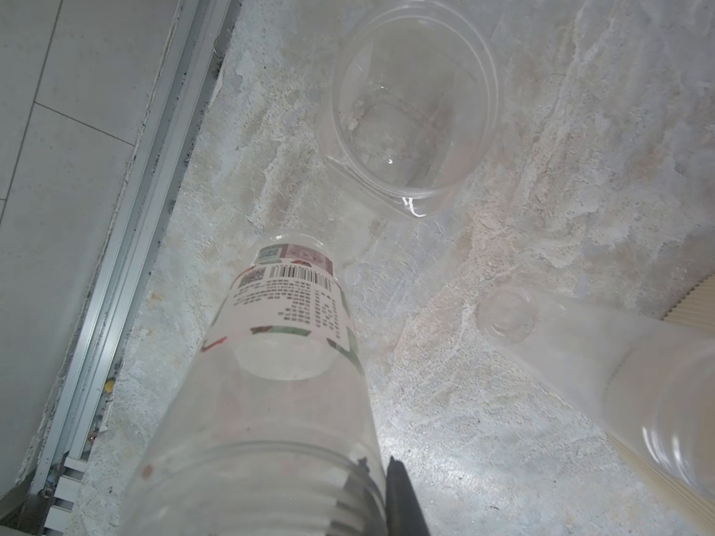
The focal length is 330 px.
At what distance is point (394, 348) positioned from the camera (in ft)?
0.908

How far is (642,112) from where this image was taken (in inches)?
10.36

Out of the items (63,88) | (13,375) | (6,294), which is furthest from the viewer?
(13,375)

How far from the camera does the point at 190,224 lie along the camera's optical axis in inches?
10.52

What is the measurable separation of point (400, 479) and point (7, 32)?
257 millimetres

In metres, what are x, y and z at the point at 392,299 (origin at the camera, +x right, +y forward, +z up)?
(0.030, 0.273, -0.026)

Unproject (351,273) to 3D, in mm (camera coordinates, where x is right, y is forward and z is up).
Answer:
(-5, 271, -5)

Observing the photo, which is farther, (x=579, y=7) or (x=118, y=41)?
(x=579, y=7)

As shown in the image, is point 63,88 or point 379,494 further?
point 63,88

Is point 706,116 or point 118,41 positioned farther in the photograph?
point 706,116

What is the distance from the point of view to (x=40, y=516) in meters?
0.306

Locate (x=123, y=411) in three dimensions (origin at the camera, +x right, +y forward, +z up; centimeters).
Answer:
(-19.1, 27.9, -11.1)

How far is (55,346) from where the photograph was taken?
0.964ft

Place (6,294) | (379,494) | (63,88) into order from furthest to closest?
(6,294)
(63,88)
(379,494)

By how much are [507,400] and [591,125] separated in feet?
0.752

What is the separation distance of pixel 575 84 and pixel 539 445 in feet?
0.961

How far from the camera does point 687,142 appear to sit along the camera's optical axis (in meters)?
0.265

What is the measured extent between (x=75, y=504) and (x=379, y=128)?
38.7 centimetres

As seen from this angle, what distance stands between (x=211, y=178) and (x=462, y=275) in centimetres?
21.3

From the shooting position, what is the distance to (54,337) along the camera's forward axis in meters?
0.289

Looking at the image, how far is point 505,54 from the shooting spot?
25.8cm

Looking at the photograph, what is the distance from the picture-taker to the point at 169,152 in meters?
0.270

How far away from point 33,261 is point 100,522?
212 millimetres
